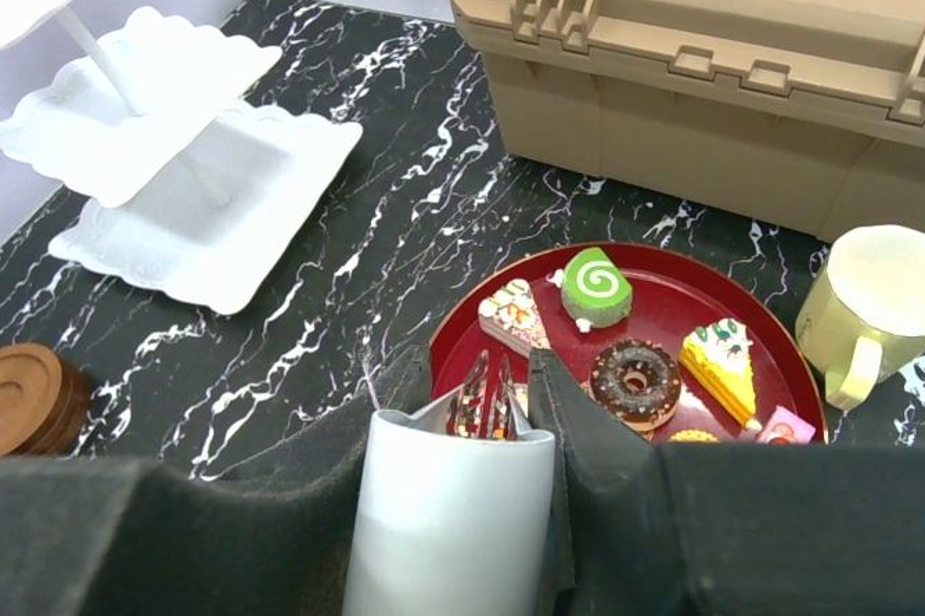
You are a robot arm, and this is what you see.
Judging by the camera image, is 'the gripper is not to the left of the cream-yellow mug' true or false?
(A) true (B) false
B
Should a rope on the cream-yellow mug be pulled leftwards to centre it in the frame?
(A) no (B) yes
B
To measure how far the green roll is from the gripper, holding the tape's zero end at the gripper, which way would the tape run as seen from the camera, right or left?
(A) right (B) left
A
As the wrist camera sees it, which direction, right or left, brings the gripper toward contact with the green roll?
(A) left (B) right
B
